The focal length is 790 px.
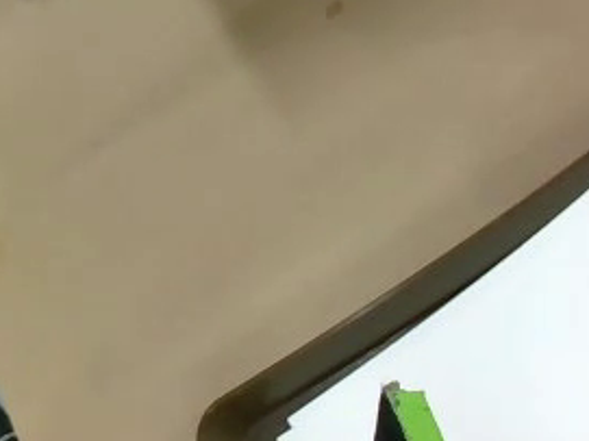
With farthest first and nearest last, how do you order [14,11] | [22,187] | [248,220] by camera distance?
[14,11] → [22,187] → [248,220]

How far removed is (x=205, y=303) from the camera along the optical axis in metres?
0.518

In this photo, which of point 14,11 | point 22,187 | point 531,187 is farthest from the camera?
point 14,11

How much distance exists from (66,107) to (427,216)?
11.61 inches

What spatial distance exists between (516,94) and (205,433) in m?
0.296

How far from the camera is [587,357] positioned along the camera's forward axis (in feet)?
1.453

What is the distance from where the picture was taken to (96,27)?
61.3 cm

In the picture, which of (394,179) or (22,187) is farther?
(22,187)

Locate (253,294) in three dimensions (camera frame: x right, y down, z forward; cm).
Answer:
(-2.6, 4.8, 51.1)

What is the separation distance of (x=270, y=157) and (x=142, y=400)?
18.7cm

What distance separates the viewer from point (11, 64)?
0.625 meters

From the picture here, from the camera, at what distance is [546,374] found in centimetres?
44.6

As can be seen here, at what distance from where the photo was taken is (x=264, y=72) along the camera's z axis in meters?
0.560

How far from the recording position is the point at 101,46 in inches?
23.86

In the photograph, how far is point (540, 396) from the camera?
0.443m

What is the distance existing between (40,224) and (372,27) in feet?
0.941

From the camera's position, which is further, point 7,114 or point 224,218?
point 7,114

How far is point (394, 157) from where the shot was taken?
517 mm

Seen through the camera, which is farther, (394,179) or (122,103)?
(122,103)

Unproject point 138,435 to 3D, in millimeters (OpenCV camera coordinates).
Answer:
(-100, 144, 499)

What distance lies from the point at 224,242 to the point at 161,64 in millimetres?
156

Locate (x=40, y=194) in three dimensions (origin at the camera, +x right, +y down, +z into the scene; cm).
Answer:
(-19.3, -1.9, 57.6)

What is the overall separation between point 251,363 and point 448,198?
16.4 cm
